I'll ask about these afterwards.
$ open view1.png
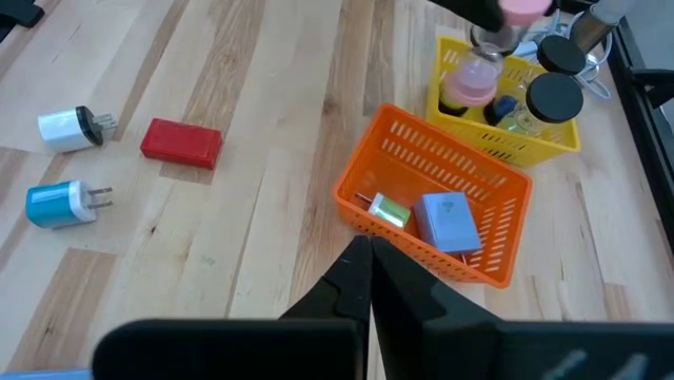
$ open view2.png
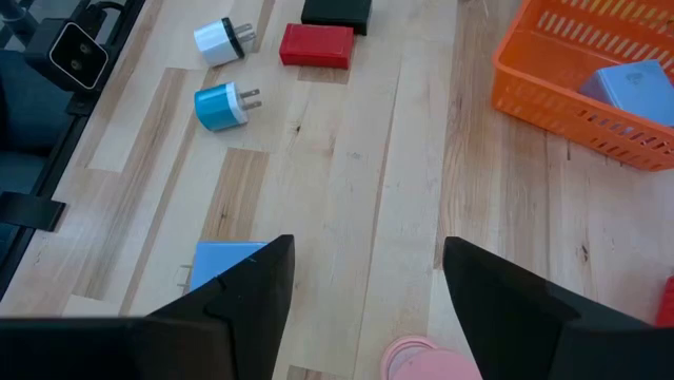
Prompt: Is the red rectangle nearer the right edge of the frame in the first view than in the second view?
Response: no

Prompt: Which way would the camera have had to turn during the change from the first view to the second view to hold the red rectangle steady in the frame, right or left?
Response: right

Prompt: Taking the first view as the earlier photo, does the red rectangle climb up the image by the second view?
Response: yes

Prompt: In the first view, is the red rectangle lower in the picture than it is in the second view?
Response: yes

